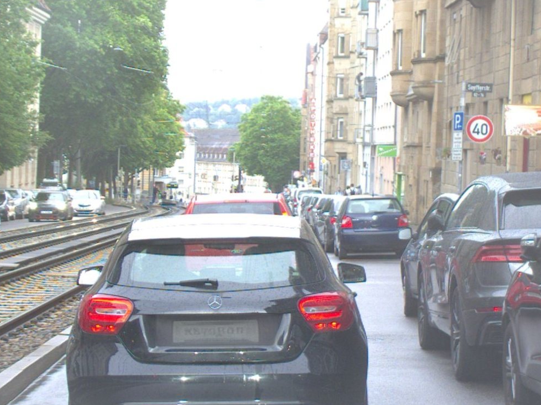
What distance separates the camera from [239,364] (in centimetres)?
1034

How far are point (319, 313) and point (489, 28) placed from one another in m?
49.5

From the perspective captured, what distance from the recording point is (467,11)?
66086 millimetres

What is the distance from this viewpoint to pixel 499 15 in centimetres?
5618

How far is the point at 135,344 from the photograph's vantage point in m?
10.4

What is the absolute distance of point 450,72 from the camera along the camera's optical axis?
7167cm

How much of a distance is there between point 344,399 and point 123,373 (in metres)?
1.22

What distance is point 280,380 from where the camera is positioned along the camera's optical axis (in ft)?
33.7

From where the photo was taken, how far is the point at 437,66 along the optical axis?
237 ft

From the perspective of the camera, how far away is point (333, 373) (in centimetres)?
1034

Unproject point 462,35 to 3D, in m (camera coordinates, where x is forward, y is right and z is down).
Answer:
(70.42, 7.10, -6.15)

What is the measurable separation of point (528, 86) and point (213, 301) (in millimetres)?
39282

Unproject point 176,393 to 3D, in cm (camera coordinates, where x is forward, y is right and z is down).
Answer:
(1026, -51, 104)

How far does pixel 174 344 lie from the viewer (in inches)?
409

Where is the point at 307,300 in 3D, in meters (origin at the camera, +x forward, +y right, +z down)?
(10.37, 0.20, 0.54)

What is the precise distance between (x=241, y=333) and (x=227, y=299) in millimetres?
199

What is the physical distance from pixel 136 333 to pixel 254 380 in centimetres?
70

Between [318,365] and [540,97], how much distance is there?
125 feet
